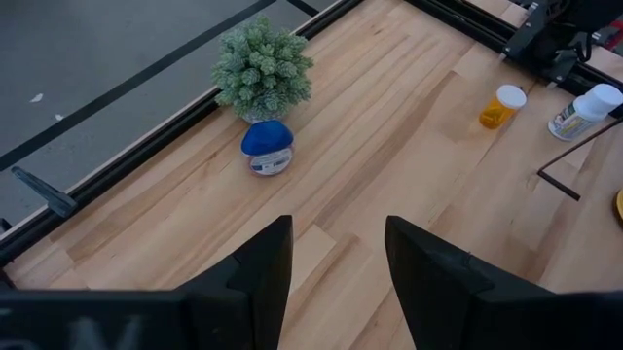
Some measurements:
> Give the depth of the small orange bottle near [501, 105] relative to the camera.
50.9 cm
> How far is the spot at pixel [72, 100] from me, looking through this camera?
154.8 cm
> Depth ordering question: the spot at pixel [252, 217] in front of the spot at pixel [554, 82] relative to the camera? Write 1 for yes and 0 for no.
1
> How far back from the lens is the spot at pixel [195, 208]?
44.7 cm
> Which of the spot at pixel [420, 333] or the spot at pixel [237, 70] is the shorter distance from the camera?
the spot at pixel [420, 333]
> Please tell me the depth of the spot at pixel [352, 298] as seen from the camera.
41.0 cm
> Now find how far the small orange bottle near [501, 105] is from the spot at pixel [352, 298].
38.9 cm
